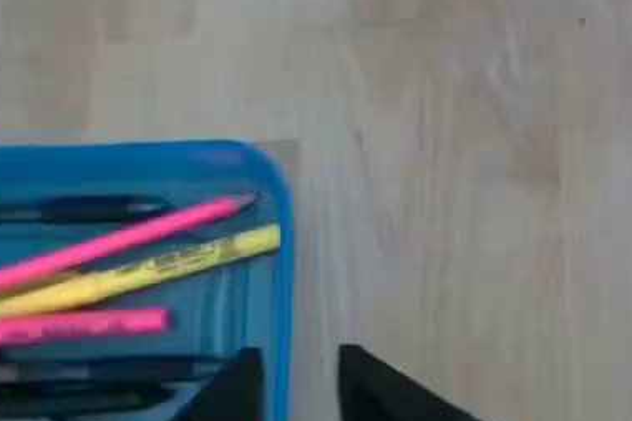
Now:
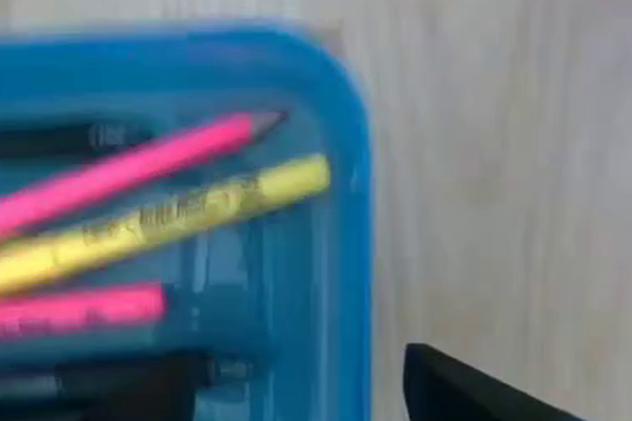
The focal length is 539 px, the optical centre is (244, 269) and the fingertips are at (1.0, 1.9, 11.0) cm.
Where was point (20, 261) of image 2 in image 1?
[74, 287]
